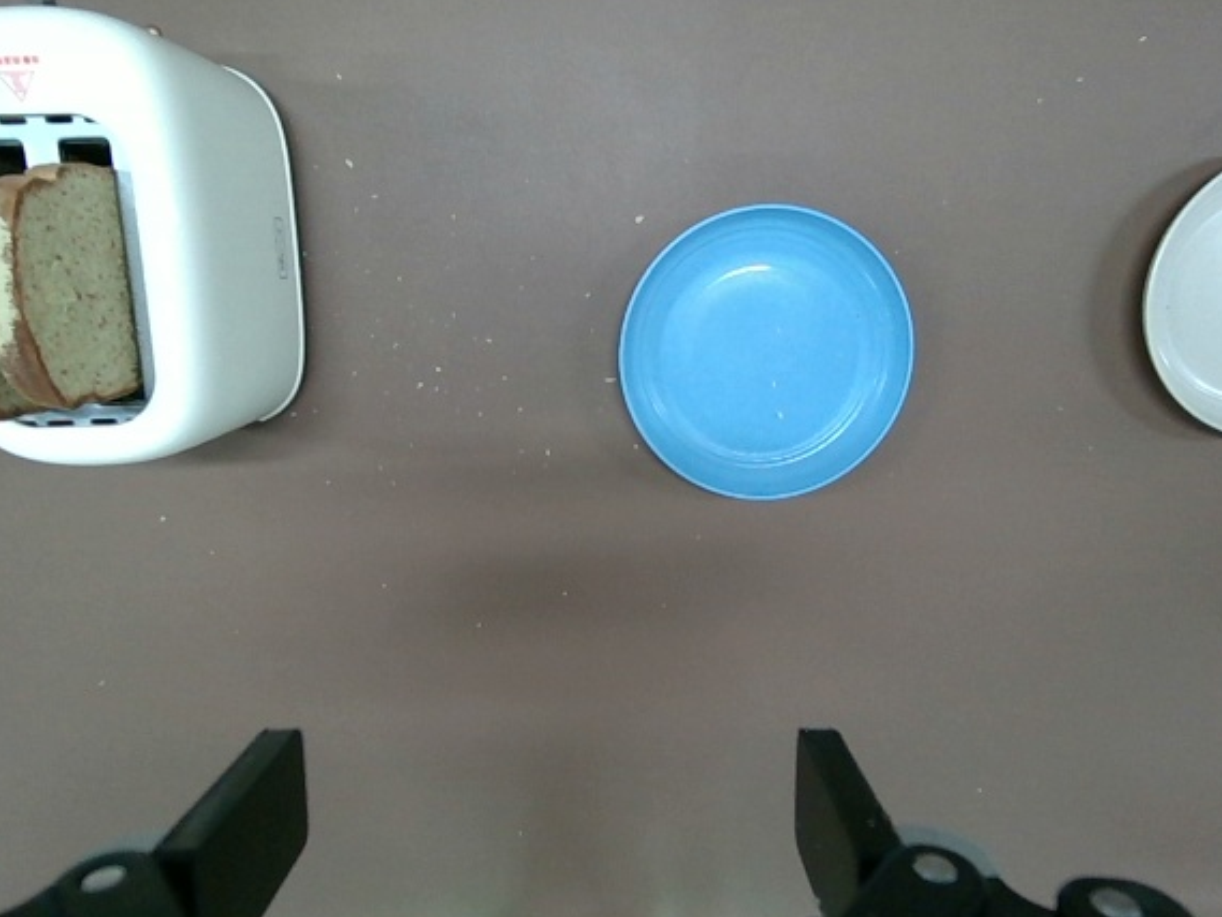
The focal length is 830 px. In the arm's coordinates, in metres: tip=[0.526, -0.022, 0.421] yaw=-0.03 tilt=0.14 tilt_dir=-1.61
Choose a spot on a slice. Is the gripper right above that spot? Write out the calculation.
Slice: pixel (52, 278)
Spot straight below the gripper: (592, 383)
Offset right in the image: about -0.228 m
Offset up in the image: about 0.088 m
Image right, in the arm's axes = (cos(yaw), sin(yaw)) = (cos(-0.03), sin(-0.03)) = (1.000, -0.030)
Image up, in the arm's axes = (-sin(yaw), cos(yaw)) = (0.030, 1.000)
Move = offset right * image right + offset up * image up = -0.228 * (1.000, -0.030) + 0.088 * (0.030, 1.000) = (-0.225, 0.095) m
New position = tip + move = (0.526, -0.022) + (-0.225, 0.095) = (0.301, 0.073) m
Length of the move = sqrt((-0.225)^2 + 0.095^2) = 0.244 m
Lined up (within 0.02 m)? 0.244 >= 0.02, so no
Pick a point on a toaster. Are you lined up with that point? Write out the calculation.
Toaster: pixel (24, 84)
Spot straight below the gripper: (592, 383)
Offset right in the image: about -0.259 m
Offset up in the image: about 0.176 m
Image right, in the arm's axes = (cos(yaw), sin(yaw)) = (cos(-0.03), sin(-0.03)) = (1.000, -0.030)
Image up, in the arm's axes = (-sin(yaw), cos(yaw)) = (0.030, 1.000)
Move = offset right * image right + offset up * image up = -0.259 * (1.000, -0.030) + 0.176 * (0.030, 1.000) = (-0.254, 0.184) m
New position = tip + move = (0.526, -0.022) + (-0.254, 0.184) = (0.272, 0.162) m
Length of the move = sqrt((-0.254)^2 + 0.184^2) = 0.314 m
Lined up (within 0.02 m)? 0.314 >= 0.02, so no
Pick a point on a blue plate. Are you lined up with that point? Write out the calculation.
Blue plate: pixel (767, 331)
Spot straight below the gripper: (592, 383)
Offset right in the image: about 0.121 m
Offset up in the image: about 0.034 m
Image right, in the arm's axes = (cos(yaw), sin(yaw)) = (cos(-0.03), sin(-0.03)) = (1.000, -0.030)
Image up, in the arm's axes = (-sin(yaw), cos(yaw)) = (0.030, 1.000)
Move = offset right * image right + offset up * image up = 0.121 * (1.000, -0.030) + 0.034 * (0.030, 1.000) = (0.122, 0.030) m
New position = tip + move = (0.526, -0.022) + (0.122, 0.030) = (0.648, 0.008) m
Length of the move = sqrt(0.122^2 + 0.030^2) = 0.126 m
Lined up (within 0.02 m)? 0.126 >= 0.02, so no
